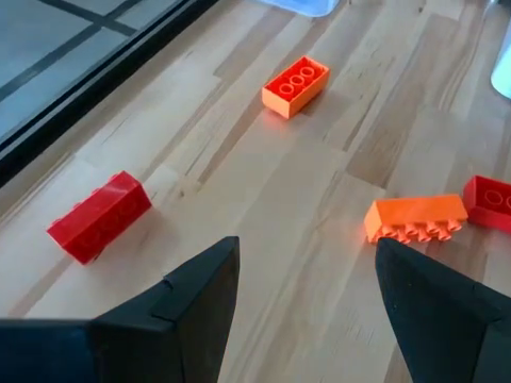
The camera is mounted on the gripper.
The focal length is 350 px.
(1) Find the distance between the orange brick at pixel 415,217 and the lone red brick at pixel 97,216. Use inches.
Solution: around 8.5 in
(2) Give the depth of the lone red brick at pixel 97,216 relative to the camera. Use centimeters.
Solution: around 22.9 cm
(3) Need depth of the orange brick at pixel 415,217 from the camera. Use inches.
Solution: around 9.4 in
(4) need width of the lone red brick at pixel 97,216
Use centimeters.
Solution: around 3.3 cm
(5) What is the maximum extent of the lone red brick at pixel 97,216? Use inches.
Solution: around 2.5 in
